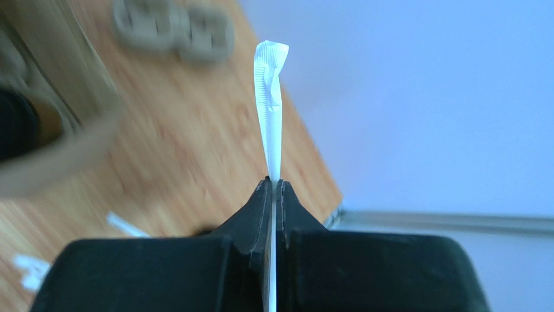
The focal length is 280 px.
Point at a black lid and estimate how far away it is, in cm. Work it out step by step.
Position in the image: (18, 113)
Opposite edges: (19, 94), (19, 154)
Size in the image = 154 − 94 = 60 px
Physical size ≈ 7.3 cm
Distance = focal length × physical size ÷ size in the image = 280 × 7.3 ÷ 60 = 34.1 cm
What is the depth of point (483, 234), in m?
0.558
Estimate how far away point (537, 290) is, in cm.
47.0
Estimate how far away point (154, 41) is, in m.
0.480
